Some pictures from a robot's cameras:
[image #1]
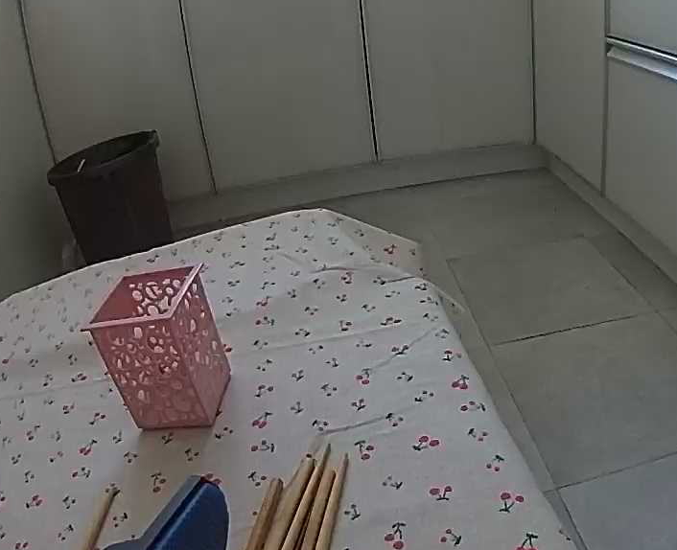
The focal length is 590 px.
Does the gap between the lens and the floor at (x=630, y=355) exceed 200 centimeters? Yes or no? No.
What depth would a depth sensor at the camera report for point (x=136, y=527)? Approximately 35.8 centimeters.
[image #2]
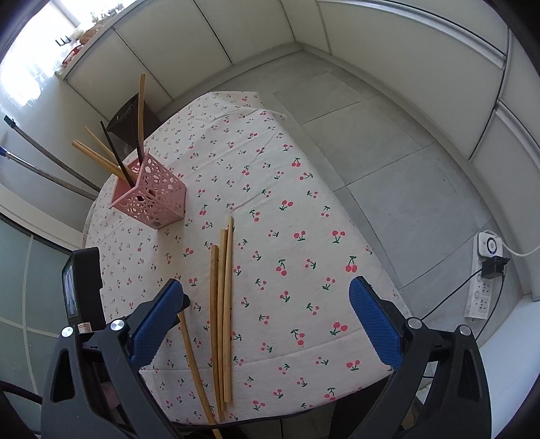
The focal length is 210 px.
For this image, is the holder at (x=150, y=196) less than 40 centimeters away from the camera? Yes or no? Yes.
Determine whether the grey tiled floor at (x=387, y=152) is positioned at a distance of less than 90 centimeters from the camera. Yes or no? Yes.
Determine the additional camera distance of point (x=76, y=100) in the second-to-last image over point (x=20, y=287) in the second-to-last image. I'd say 17.8 centimeters.
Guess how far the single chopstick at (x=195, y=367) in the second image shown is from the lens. Depth: 20.7 centimeters.
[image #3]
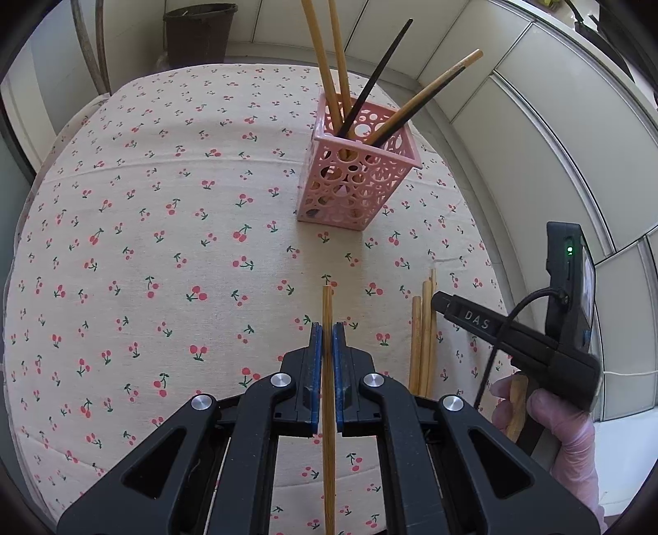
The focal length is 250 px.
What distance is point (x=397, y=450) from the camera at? Looks like 4.7 centimeters.
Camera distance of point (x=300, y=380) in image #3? Estimated at 7.9 centimeters.
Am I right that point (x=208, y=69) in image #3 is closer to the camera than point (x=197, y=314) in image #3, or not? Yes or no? No.
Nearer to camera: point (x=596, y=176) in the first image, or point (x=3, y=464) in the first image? Point (x=3, y=464) in the first image is closer to the camera.
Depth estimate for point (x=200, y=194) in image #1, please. Estimated at 143.9 centimeters.
